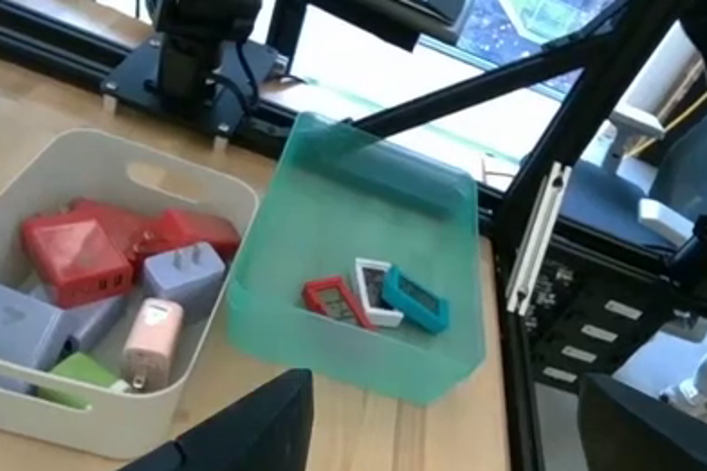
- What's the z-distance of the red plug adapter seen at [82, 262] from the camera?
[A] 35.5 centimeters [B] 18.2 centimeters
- [A] 35.5 centimeters
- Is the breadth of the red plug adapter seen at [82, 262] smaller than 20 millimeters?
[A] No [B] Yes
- [A] No
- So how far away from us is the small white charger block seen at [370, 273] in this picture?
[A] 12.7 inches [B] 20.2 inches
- [B] 20.2 inches
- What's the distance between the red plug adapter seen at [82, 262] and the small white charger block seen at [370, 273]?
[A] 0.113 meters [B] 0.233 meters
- [B] 0.233 meters
